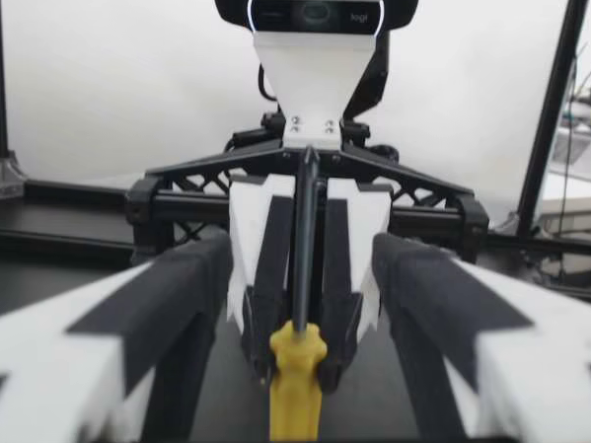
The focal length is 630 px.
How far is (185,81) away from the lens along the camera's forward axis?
91.3 cm

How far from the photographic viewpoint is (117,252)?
0.70 meters

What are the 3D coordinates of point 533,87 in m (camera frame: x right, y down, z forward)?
(0.313, -0.177, 0.820)

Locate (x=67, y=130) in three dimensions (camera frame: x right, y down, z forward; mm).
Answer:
(-319, -127, 888)

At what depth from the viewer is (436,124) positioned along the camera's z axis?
887 millimetres

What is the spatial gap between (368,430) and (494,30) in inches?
22.13

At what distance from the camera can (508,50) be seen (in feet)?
2.68

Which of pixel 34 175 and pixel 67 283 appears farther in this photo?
pixel 34 175

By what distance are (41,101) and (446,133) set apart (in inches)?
22.05

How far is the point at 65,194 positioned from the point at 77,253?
0.585 feet

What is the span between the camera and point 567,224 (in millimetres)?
972

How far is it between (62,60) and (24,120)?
9.8cm

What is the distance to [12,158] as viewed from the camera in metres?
0.85

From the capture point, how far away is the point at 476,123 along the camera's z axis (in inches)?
34.09

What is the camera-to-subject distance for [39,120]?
870mm

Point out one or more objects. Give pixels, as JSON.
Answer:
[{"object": "screwdriver", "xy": [295, 379]}]

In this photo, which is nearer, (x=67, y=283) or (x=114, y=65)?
(x=67, y=283)
